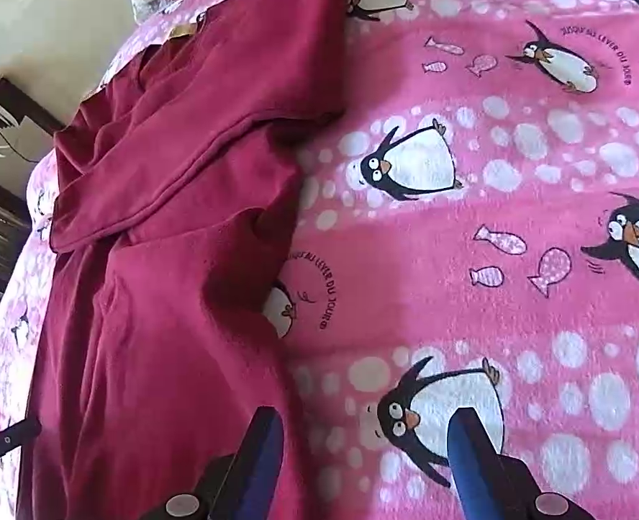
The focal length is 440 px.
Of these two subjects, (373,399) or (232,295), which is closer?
(373,399)

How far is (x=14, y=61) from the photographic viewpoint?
143.6cm

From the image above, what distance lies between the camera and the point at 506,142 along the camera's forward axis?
0.687ft

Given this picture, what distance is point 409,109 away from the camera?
0.24 meters

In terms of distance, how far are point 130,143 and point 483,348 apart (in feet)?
1.23

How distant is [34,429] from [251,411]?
10.33 inches

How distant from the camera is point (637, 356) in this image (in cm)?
13.7

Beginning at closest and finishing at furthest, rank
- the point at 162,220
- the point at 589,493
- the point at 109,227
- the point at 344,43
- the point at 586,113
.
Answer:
the point at 589,493
the point at 586,113
the point at 344,43
the point at 162,220
the point at 109,227

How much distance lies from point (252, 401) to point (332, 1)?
0.25 meters

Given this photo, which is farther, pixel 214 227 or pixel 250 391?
pixel 214 227

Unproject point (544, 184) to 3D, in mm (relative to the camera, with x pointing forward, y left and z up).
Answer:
(189, -105, 38)

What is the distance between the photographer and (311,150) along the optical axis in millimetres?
275

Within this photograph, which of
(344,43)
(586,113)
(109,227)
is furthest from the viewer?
(109,227)

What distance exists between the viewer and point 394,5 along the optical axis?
0.26 meters

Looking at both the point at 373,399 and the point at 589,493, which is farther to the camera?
the point at 373,399

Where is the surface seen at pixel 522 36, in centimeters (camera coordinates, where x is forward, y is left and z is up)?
(23.3, -12.2, 14.4)

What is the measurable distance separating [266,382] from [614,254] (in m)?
0.16

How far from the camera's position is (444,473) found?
149 mm

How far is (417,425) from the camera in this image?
6.52 inches

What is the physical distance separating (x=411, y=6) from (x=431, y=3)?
0.045 ft

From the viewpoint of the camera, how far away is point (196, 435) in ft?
0.75

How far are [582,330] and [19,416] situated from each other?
521 millimetres

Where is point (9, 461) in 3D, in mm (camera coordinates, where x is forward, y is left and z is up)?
(361, 346, -204)
